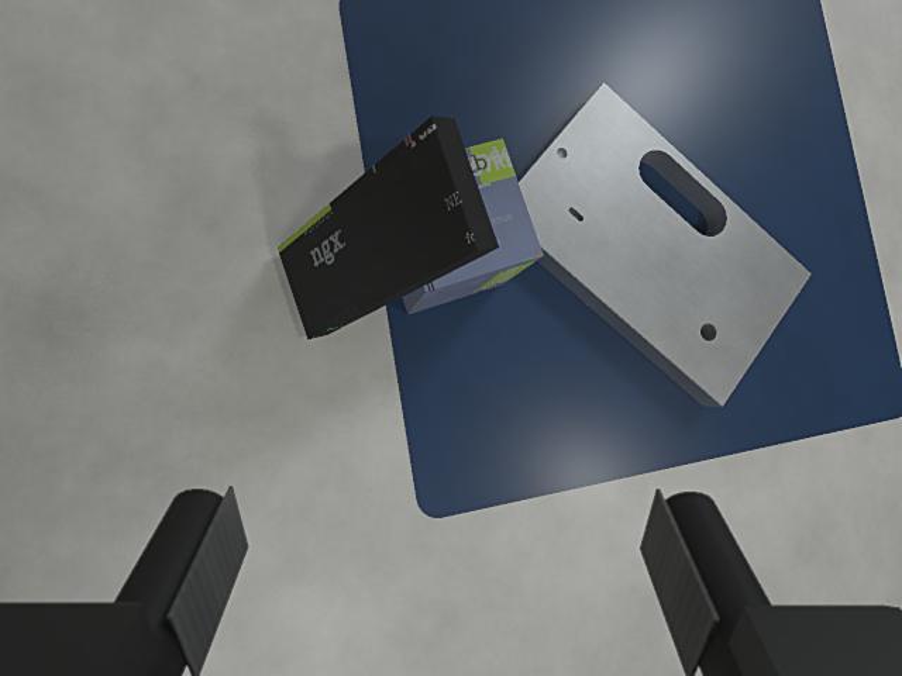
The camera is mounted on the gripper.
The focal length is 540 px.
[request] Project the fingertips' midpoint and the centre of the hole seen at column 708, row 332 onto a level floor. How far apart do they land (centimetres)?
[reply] 23.1 cm
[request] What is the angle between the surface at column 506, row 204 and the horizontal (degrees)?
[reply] 0 degrees
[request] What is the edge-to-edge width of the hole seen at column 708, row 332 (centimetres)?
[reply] 1.2 cm
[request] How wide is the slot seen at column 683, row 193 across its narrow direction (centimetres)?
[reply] 3.0 cm
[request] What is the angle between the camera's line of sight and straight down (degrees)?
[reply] 12 degrees
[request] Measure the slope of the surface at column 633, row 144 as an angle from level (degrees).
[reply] 0 degrees
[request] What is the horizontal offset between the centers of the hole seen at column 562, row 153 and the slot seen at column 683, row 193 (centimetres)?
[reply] 9.1 cm
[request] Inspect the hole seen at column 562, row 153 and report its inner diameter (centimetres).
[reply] 0.8 cm
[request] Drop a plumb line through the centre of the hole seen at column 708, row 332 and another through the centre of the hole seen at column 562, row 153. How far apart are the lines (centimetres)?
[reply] 15.7 cm
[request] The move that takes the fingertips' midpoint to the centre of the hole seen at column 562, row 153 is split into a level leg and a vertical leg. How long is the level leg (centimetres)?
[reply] 21.8 cm
